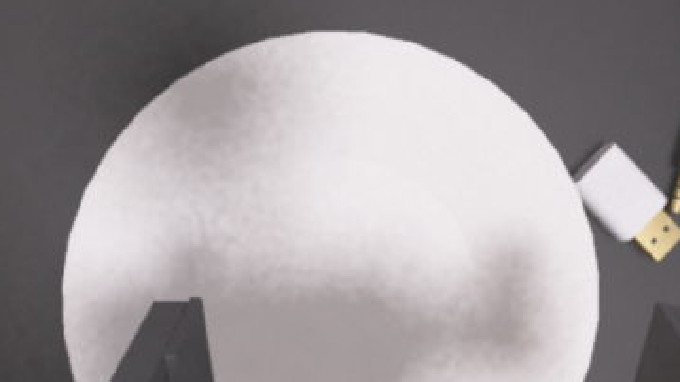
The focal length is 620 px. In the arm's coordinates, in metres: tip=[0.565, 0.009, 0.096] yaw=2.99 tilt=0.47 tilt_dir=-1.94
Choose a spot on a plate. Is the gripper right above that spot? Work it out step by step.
Plate: pixel (343, 290)
Going straight down, the gripper lands at: (382, 300)
Offset right in the picture ≈ -0.012 m
Offset up in the picture ≈ 0.003 m
Picture right, in the arm's axes = (cos(yaw), sin(yaw)) = (cos(2.99), sin(2.99)) = (-0.989, 0.151)
Picture up, in the arm's axes = (-sin(yaw), cos(yaw)) = (-0.151, -0.989)
Move = offset right × picture right + offset up × picture up = -0.012 × (-0.989, 0.151) + 0.003 × (-0.151, -0.989) = (0.011, -0.005) m
Goal = tip + move = (0.565, 0.009) + (0.011, -0.005) = (0.576, 0.004) m
Distance to move = √(0.011² + (-0.005)²) = 0.012 m
Lined up (within 0.02 m)? 0.012 < 0.02, so yes
